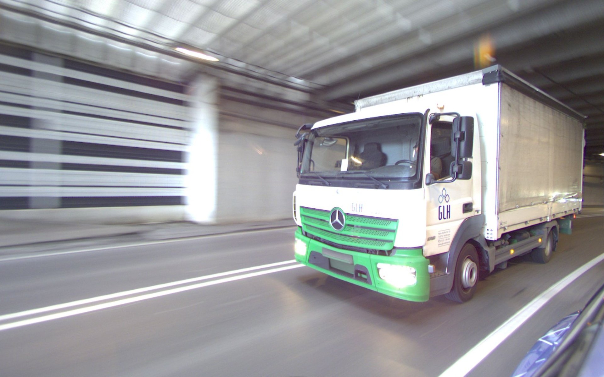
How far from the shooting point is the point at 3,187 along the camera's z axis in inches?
307

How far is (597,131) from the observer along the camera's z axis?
20690 mm

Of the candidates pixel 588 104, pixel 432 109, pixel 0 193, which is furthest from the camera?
pixel 588 104

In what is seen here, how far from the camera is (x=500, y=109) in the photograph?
428 cm

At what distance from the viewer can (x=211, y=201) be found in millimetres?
9867

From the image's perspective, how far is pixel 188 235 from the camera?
27.3 ft

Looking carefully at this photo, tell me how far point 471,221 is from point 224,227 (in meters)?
7.04

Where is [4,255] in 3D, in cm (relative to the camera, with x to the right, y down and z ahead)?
(-562, 130, 597)

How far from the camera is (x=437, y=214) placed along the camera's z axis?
3.56m

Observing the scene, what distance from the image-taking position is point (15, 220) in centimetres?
697

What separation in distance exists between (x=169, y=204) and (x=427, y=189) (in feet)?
30.0

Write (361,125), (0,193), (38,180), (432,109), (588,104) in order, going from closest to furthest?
(432,109) → (361,125) → (0,193) → (38,180) → (588,104)

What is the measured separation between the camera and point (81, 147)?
8.87 metres

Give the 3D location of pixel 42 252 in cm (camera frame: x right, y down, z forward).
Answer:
(-520, 132, 635)

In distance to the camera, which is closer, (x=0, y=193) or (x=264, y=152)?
(x=0, y=193)

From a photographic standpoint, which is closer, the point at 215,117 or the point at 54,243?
the point at 54,243

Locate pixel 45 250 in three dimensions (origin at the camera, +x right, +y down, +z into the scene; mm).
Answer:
(-5189, 1302, 6410)

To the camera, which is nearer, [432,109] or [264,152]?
[432,109]

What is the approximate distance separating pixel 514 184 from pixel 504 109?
1.07 meters

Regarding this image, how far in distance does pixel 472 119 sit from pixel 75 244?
8080mm

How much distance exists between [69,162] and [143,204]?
2271mm

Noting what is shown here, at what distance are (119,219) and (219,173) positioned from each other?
324cm

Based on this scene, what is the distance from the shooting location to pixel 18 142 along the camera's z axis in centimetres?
799
